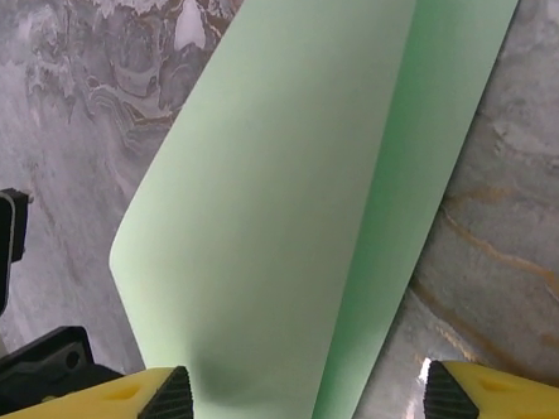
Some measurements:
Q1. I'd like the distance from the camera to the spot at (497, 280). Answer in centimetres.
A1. approx. 9 centimetres

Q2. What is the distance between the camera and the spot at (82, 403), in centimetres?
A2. approx. 8 centimetres

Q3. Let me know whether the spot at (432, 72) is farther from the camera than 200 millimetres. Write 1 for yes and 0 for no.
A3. 0

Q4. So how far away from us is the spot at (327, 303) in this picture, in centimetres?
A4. approx. 10 centimetres

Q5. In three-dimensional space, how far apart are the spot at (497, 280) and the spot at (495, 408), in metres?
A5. approx. 0.03 metres

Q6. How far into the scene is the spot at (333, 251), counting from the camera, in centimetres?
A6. approx. 10 centimetres

